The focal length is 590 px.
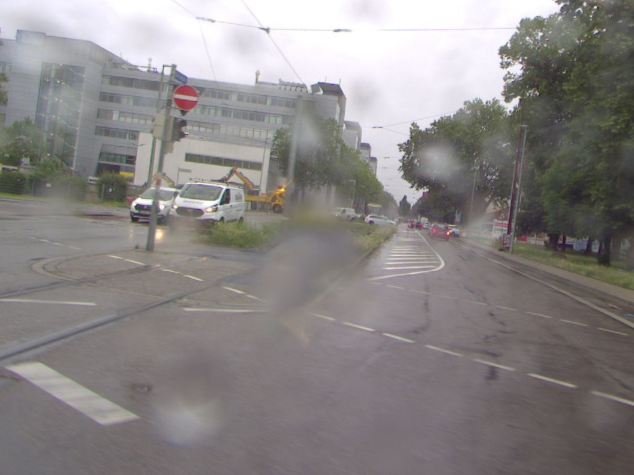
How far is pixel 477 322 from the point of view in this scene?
933cm

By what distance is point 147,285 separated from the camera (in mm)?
9287

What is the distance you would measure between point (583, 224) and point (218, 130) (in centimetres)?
2698

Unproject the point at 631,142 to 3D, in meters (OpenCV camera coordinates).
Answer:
(16.00, -4.64, 28.24)

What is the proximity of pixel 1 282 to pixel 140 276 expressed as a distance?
2285 millimetres

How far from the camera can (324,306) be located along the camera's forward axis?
9640mm

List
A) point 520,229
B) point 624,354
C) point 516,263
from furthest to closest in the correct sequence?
point 520,229 → point 516,263 → point 624,354

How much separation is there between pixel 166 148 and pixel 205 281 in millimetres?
5203

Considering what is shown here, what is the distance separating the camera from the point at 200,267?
40.4 feet

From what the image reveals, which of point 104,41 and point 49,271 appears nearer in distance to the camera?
point 49,271

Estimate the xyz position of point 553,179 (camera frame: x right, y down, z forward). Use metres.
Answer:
(15.72, -3.68, 37.53)

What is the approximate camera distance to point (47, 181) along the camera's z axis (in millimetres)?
43789

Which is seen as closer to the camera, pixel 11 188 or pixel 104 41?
pixel 104 41

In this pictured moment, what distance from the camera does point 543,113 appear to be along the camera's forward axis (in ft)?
163

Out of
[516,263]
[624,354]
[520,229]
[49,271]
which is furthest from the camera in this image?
[520,229]

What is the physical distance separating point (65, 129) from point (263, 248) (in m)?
6.78

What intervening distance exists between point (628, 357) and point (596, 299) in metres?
7.94

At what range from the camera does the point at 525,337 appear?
8.51 metres

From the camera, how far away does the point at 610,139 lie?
1172 inches

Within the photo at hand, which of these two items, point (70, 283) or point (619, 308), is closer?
point (70, 283)

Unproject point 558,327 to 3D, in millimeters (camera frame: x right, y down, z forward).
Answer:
(4133, 1502, 9758)

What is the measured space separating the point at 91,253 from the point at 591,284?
1546 centimetres

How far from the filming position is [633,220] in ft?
107
